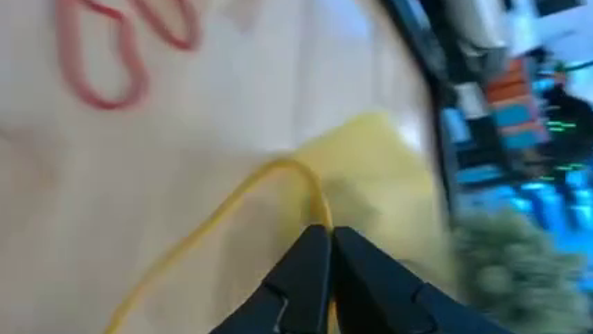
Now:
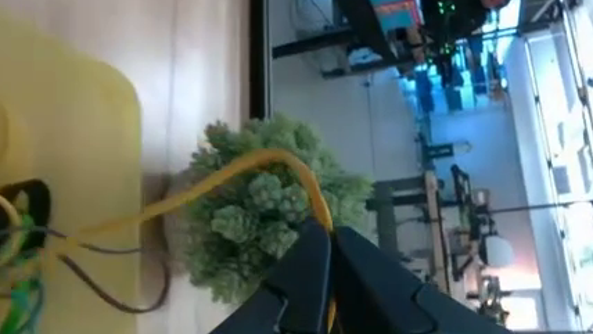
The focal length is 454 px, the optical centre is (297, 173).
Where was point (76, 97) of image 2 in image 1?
[404, 187]
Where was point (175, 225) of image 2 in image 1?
hidden
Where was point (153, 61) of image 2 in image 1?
hidden
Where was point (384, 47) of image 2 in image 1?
[507, 164]
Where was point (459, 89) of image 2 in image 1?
[579, 207]
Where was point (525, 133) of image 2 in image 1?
out of view
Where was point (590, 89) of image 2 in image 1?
out of view
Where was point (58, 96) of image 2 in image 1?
[394, 186]
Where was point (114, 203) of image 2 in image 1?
[432, 254]
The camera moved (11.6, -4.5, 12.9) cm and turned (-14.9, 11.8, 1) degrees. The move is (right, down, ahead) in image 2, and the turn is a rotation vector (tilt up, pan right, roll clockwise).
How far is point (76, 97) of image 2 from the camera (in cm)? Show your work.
In image 1: (404, 187)
Lens distortion: small
Corrected for the turn = (404, 187) rotated by (14.9, -11.8, -1) degrees = (309, 67)
Shift in x = 309 - 76 = 233 px
Pixels from centre = 309 - 297 = 12 px
Depth = (focal length * move right - pixels from centre * move ahead) / shift = (454 * 11.6 - 12 * 12.9) / 233 = (5266.4 - 154.8) / 233 = 5111.6 / 233 = 21.9 cm
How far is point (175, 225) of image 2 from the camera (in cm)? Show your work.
In image 1: hidden, so can't triangulate
Estimated depth: about 30.8 cm
